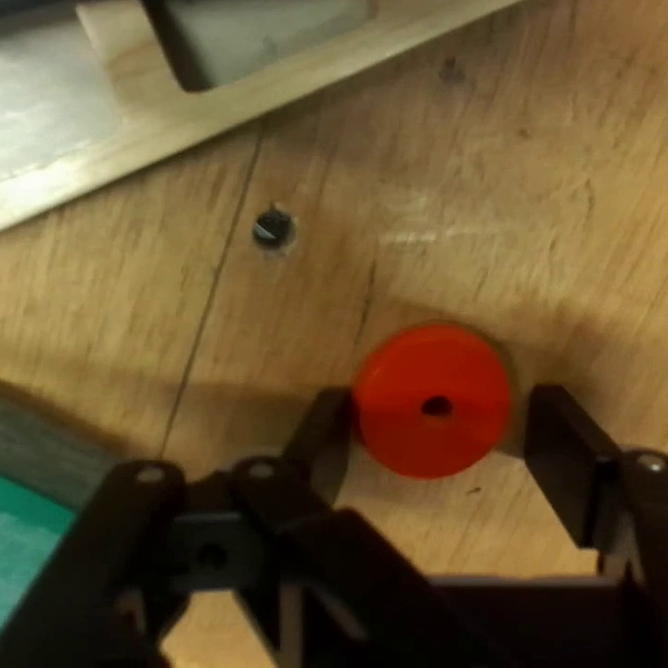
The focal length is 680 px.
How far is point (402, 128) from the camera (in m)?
0.14
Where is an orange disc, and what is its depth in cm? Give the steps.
Location: (431, 391)
Opposite edges: (355, 409), (510, 393)
Span in pixels = √((510 − 355)² + (409 − 393)²) = 156 px
Physical span ≈ 3.6 cm
Distance = focal length × physical span / span in pixels = 680 × 3.6 / 156 = 15.7 cm
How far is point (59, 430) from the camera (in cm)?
15.3
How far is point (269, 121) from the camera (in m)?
0.14
